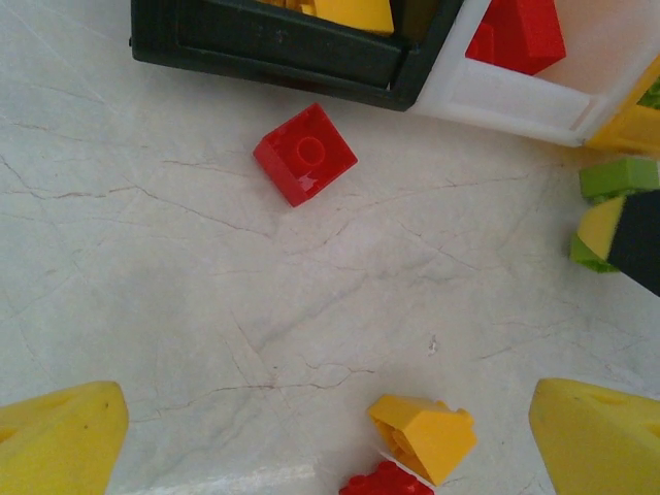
To switch this shot from landscape to portrait, suppose you rotate it a quarter turn to the left, counterclockwise. Would the yellow lego at x=424, y=435 then sit above or below the red lego at x=305, y=155?
Answer: above
Would shifting the red lego at x=305, y=155 a little to the right in the picture bring it closer to the yellow lego at x=424, y=435 there?
Answer: yes
Turn the image a quarter turn anticlockwise: which of the yellow lego at x=424, y=435 or the red lego at x=305, y=155 is then nearer the right-hand edge?
Answer: the yellow lego
Looking from the bottom of the picture upward, is the red lego at x=305, y=155 seen later than the yellow lego at x=424, y=435?
Answer: yes
